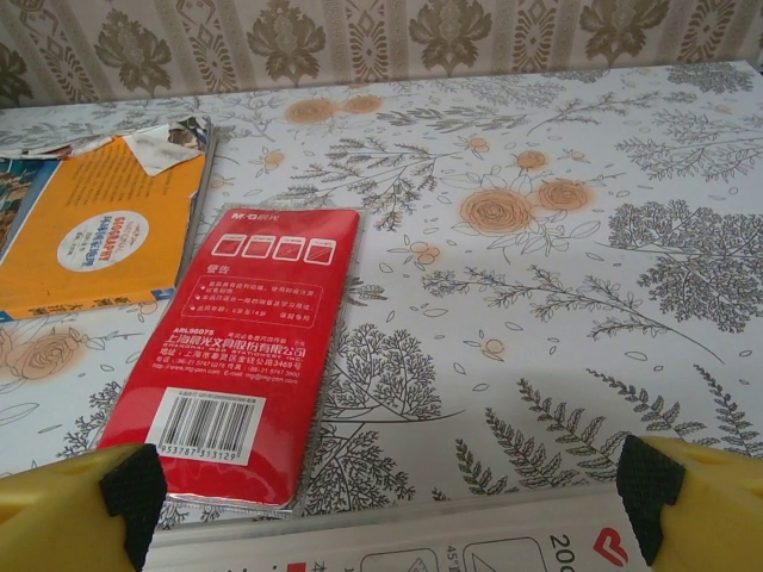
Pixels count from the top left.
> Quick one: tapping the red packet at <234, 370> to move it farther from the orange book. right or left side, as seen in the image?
left
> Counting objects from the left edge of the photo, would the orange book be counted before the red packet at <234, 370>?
yes
